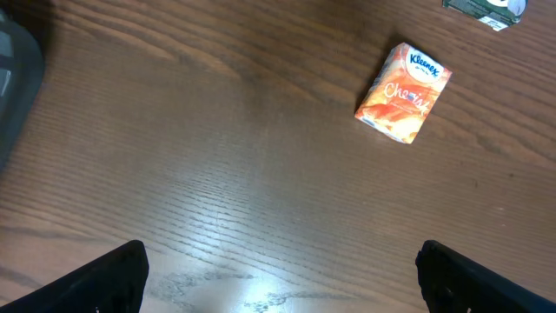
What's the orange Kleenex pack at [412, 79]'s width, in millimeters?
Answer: 53 mm
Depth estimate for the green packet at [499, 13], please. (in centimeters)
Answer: 24.8 cm
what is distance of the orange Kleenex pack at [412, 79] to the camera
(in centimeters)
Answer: 24.0 cm
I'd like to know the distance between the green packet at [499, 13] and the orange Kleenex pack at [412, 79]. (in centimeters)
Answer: 10.2 cm
